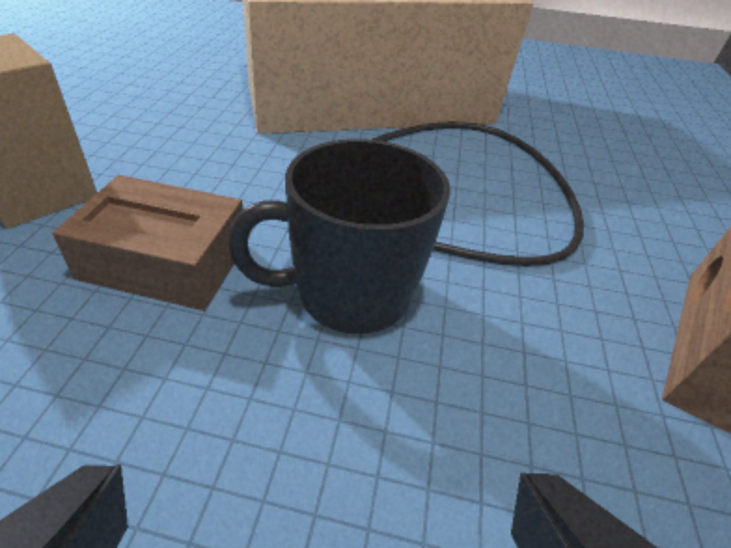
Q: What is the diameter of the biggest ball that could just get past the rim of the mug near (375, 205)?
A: About 3.0 in.
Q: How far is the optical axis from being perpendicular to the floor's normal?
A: About 43°.
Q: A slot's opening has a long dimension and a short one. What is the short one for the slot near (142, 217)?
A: About 1.0 in.
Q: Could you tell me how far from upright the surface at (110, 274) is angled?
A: About 0°.
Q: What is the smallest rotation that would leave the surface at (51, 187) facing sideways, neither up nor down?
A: About 0°.
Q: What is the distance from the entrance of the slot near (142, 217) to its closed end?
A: About 0.2 in.
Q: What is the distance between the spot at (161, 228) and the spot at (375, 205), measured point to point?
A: About 5.0 in.
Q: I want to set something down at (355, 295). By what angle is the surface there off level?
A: About 84°.
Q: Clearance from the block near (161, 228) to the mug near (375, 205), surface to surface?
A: About 0.6 in.
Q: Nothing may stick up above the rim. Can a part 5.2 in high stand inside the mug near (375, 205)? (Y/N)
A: N.
